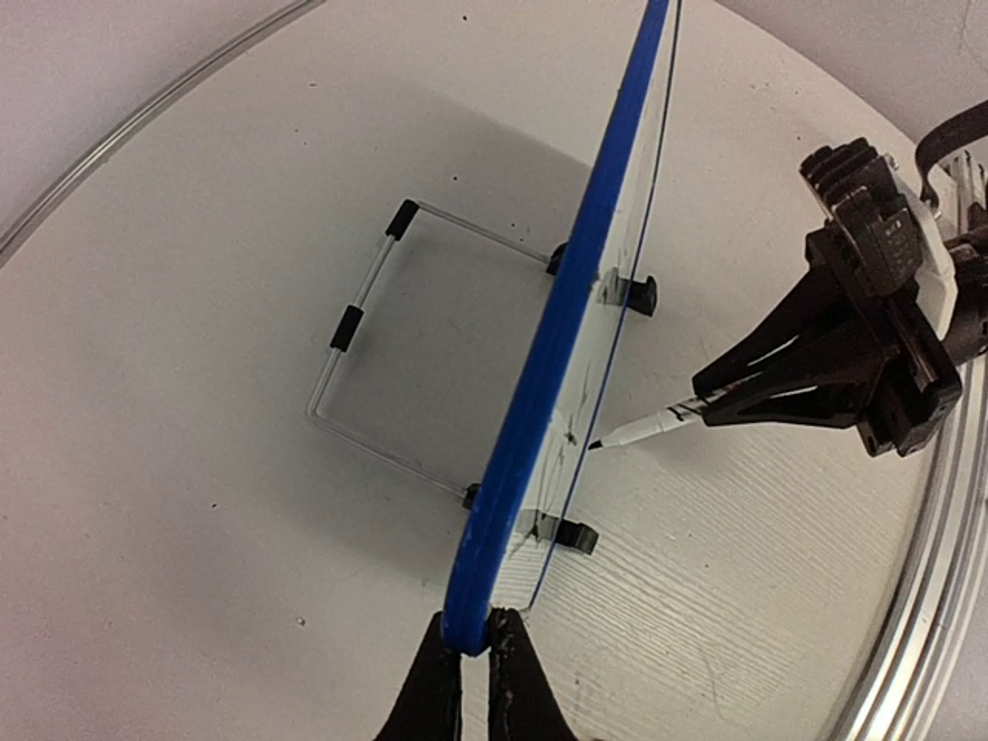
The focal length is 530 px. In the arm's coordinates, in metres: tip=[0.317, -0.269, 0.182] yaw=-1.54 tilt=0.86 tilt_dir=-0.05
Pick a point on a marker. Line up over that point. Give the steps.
Marker: pixel (684, 412)
Spot straight below the gripper: (451, 594)
Error right in the image ≈ 0.101 m
Error up in the image ≈ 0.078 m
Image right, in the arm's axes = (cos(yaw), sin(yaw)) = (cos(-1.54), sin(-1.54)) = (0.031, -1.000)
Image up, in the arm's axes = (-sin(yaw), cos(yaw)) = (1.000, 0.031)
Move = error right × image right + error up × image up = 0.101 × (0.031, -1.000) + 0.078 × (1.000, 0.031) = (0.081, -0.099) m
Target = tip + move = (0.317, -0.269) + (0.081, -0.099) = (0.398, -0.368) m
Length of the move = √(0.081² + (-0.099)²) = 0.128 m
Lined up to begin with (within 0.02 m)? 0.128 ≥ 0.02, so no
